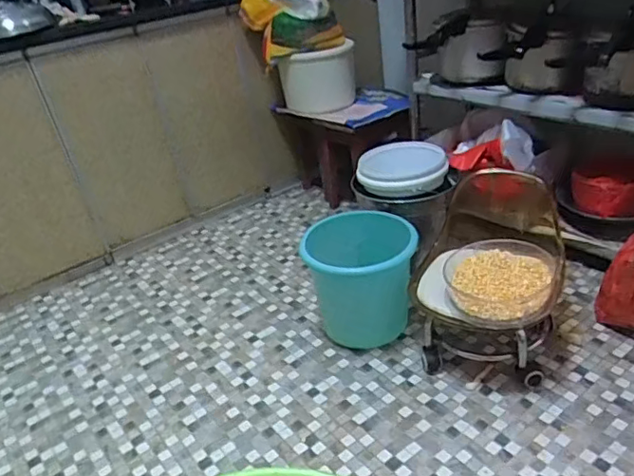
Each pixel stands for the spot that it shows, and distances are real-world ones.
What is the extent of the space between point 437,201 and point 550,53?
48.2cm

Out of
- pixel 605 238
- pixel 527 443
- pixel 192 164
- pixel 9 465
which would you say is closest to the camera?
pixel 527 443

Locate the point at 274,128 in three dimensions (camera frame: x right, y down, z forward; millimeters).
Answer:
(-157, -418, 2201)

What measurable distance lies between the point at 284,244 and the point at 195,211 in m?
0.420

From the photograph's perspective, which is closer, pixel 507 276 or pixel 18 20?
pixel 507 276

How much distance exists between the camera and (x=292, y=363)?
1477 millimetres

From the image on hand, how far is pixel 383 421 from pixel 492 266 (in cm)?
43.3

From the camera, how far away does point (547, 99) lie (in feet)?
4.879

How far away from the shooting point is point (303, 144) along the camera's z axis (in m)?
2.266

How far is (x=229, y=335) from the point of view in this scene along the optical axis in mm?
1617

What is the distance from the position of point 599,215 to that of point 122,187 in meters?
1.565

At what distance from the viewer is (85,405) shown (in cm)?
144.8

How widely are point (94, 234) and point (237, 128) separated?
63.9cm

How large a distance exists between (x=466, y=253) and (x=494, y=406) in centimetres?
36.7

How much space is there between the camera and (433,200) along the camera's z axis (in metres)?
1.589

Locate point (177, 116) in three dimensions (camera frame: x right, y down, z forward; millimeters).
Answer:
(-488, -428, 2058)

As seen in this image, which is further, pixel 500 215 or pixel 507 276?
pixel 500 215

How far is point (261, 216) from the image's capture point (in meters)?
2.205

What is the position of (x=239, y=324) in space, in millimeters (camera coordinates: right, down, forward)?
(-224, 256, 1649)

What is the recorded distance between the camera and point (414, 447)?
1170 millimetres

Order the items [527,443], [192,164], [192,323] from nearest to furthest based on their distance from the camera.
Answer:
[527,443] → [192,323] → [192,164]

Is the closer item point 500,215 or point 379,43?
point 500,215

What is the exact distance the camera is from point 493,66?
5.056 ft
